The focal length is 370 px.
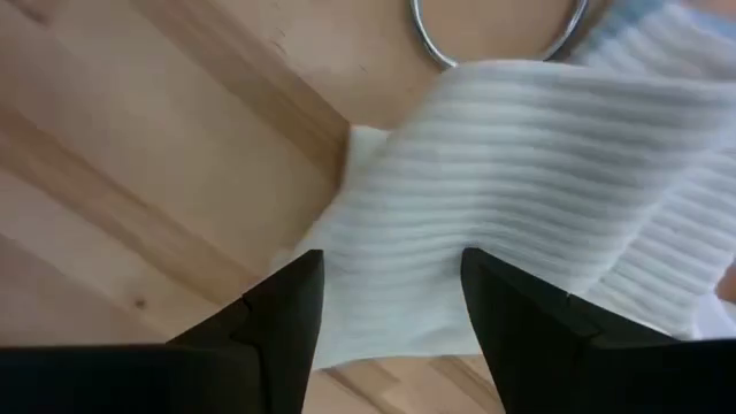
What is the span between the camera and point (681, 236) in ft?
0.395

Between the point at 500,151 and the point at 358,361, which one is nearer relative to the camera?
the point at 500,151

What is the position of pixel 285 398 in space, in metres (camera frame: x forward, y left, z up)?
(0.071, 0.015, -0.037)

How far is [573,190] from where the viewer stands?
0.349ft

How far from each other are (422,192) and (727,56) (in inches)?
3.51

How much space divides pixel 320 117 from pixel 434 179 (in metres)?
0.045

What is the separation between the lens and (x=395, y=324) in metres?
0.137

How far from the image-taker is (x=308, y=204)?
0.139m

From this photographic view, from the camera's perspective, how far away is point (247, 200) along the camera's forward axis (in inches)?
5.49

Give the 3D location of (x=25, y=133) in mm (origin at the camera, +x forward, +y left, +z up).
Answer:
(133, 122, 27)

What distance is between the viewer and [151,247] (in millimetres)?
152

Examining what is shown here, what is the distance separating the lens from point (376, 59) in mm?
115

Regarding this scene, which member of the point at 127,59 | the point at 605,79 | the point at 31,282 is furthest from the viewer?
the point at 31,282

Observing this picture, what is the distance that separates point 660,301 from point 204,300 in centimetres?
17.6

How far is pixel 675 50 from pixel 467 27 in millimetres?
57

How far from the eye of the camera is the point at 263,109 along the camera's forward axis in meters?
0.124

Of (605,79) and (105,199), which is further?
(105,199)
